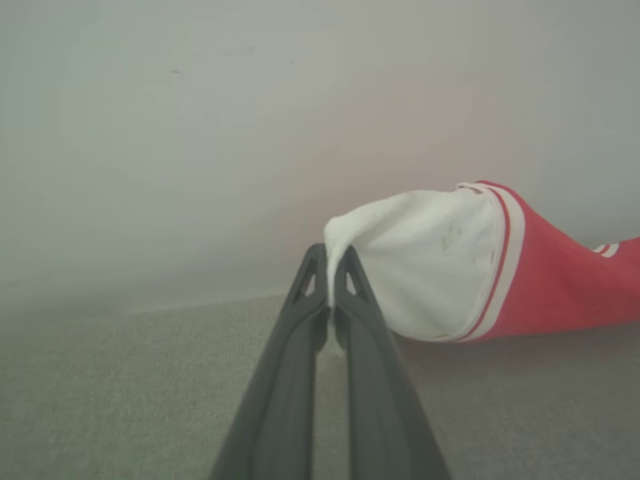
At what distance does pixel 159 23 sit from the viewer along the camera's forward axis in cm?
29.8

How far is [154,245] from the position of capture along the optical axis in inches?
17.15

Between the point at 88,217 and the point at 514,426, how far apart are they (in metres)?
0.477

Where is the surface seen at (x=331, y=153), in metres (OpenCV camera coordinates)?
(0.013, -0.106, 0.393)

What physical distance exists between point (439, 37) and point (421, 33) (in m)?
0.023

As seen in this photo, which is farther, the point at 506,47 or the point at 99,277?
the point at 99,277

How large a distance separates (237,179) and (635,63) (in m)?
0.539

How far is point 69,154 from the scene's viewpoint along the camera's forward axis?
0.356 m

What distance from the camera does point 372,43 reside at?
0.329 m

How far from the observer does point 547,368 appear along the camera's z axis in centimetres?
24.2

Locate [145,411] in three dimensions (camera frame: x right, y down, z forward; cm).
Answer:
(-11.2, 11.0, 21.3)

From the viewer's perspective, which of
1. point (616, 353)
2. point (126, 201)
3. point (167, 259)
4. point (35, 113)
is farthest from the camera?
point (167, 259)

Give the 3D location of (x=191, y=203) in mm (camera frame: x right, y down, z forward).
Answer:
(-158, -45, 409)

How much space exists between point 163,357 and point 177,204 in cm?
21.2

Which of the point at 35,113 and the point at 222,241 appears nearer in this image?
the point at 35,113

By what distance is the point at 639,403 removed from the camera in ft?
0.709

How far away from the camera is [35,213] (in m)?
0.391

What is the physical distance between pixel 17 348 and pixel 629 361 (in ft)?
1.620

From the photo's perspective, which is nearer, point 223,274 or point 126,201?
point 126,201

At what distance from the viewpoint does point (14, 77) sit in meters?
0.307

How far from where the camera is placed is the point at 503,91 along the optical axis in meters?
0.375

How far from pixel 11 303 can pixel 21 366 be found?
0.223 meters

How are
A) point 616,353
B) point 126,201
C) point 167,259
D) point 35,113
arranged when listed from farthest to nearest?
point 167,259
point 126,201
point 35,113
point 616,353
